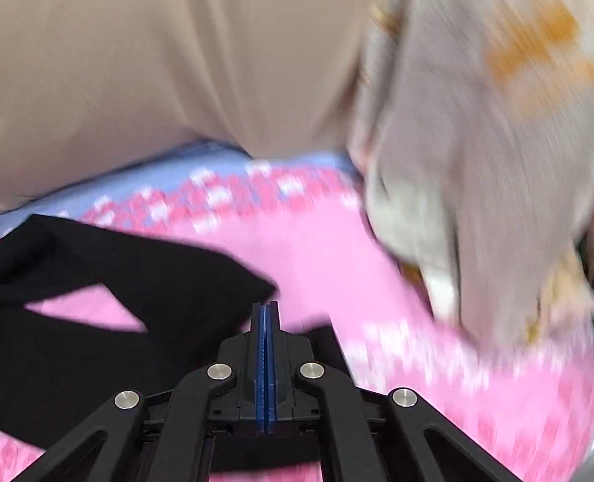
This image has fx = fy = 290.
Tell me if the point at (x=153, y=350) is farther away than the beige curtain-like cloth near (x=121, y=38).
no

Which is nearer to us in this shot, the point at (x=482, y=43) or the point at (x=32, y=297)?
the point at (x=482, y=43)

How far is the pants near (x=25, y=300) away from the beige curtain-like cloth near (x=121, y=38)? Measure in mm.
391mm

